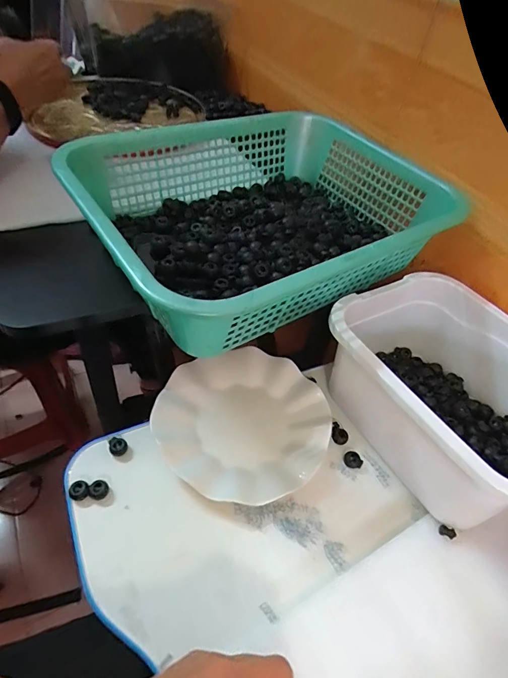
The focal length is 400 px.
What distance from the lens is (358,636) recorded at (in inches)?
12.94

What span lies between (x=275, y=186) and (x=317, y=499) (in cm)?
42.1

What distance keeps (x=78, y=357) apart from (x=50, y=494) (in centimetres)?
46.9

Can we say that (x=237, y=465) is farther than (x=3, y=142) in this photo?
No

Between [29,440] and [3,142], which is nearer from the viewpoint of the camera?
[3,142]

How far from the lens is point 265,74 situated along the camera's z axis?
85.4 cm

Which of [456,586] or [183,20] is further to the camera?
[183,20]

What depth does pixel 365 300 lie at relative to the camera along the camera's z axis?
0.45 meters

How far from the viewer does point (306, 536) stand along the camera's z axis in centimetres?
38.1

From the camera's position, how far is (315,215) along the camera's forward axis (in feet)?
1.62

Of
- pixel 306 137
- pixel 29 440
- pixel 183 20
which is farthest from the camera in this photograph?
pixel 29 440

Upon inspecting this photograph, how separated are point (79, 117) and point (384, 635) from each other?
837mm

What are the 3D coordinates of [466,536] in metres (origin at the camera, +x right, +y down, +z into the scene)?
(0.205, 0.190, 0.387)

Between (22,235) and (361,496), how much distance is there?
49.5 cm

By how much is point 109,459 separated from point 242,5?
802 millimetres

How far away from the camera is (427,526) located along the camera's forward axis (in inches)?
15.50

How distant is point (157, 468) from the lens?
0.40 meters

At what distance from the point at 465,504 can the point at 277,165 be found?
491 millimetres

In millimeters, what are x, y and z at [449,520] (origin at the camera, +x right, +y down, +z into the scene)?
(187, 173, 384)

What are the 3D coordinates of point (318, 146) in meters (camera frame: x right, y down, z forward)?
(0.092, -0.273, 0.571)

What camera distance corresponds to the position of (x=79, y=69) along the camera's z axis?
0.78m

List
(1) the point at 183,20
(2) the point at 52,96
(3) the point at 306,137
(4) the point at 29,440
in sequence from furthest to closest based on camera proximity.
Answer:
1. (4) the point at 29,440
2. (1) the point at 183,20
3. (2) the point at 52,96
4. (3) the point at 306,137

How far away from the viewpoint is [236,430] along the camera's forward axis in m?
0.45
